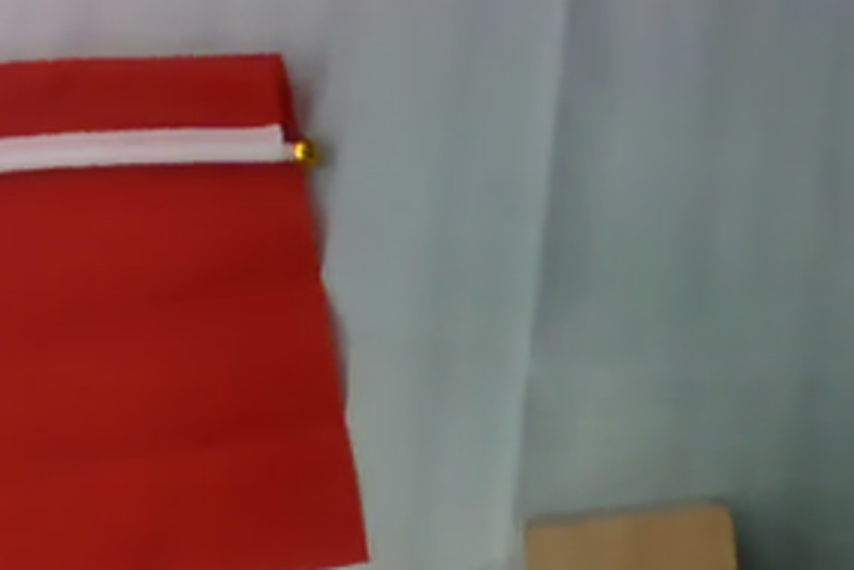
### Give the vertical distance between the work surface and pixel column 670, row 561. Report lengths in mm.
56 mm.

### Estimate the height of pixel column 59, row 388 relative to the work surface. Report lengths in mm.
0 mm.

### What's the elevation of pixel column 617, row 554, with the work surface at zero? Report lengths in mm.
56 mm.

